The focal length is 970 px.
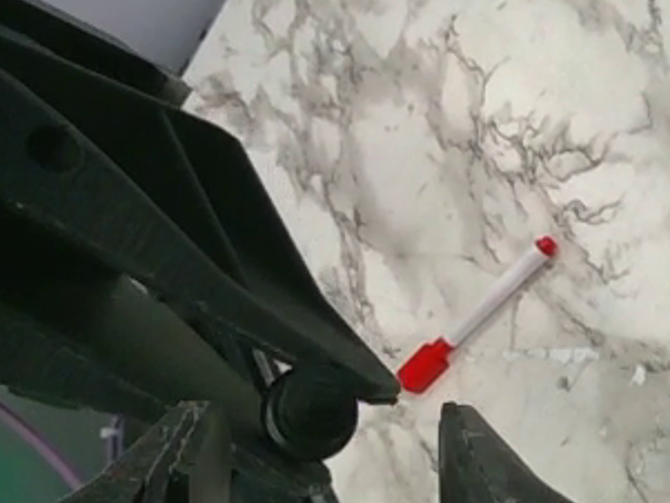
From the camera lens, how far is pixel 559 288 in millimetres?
428

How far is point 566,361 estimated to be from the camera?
415 mm

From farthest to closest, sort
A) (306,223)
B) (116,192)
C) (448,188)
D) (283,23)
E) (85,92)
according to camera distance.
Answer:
1. (283,23)
2. (306,223)
3. (448,188)
4. (85,92)
5. (116,192)

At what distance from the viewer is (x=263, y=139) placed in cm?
66.1

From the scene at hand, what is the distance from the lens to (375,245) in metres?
0.539

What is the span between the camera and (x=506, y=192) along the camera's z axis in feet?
1.542

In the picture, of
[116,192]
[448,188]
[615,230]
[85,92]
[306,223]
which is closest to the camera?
[116,192]

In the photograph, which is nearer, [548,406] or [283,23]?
[548,406]

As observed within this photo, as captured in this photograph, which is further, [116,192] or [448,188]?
[448,188]

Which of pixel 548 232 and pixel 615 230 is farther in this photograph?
pixel 548 232

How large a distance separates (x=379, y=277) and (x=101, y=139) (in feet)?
1.110

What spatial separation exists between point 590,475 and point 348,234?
220 millimetres

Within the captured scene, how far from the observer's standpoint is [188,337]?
0.660ft

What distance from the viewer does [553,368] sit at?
42.0cm

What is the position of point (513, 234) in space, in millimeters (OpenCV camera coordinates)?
(85, -8, 460)

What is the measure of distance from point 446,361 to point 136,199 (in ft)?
1.027

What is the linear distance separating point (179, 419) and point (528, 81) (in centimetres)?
37.9

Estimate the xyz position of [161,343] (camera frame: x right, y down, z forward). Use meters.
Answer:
(-0.035, 0.019, 0.196)

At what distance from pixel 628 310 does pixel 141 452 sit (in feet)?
1.031

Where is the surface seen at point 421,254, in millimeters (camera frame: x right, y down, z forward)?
(46, 2, 506)

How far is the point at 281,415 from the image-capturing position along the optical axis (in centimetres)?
18.6

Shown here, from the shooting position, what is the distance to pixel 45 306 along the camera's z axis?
0.606ft

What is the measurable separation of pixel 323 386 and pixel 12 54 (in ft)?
0.276
